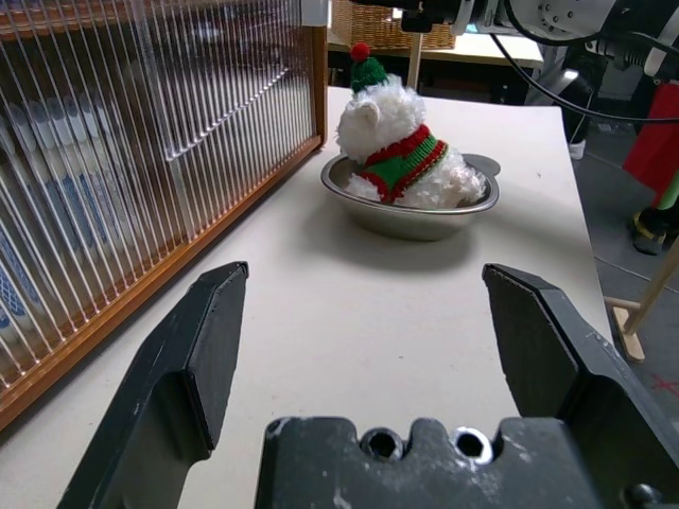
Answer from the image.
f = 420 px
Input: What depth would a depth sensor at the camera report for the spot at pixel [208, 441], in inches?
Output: 3.0
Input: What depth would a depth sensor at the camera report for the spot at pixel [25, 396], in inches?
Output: 8.2
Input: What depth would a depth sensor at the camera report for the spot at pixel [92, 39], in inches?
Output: 8.1
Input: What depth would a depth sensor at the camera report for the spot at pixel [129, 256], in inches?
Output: 10.2
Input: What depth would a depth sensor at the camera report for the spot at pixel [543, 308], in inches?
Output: 3.3
